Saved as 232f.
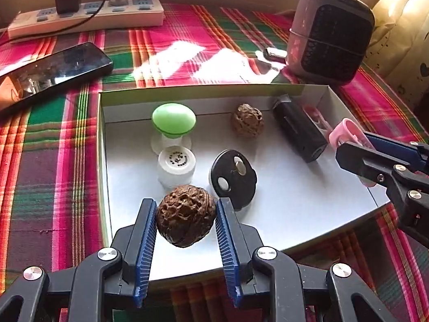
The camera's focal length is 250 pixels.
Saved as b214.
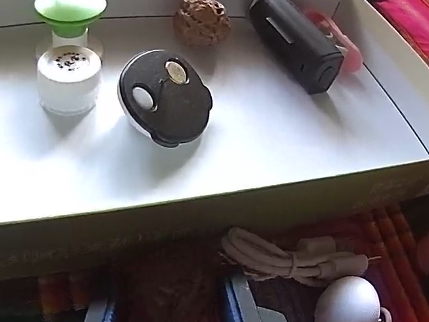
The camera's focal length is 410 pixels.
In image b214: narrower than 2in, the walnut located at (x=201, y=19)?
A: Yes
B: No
A
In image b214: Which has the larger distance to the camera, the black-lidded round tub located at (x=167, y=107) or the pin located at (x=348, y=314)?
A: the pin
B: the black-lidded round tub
B
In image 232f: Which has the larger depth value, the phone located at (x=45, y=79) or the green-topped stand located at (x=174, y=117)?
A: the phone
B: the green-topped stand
A
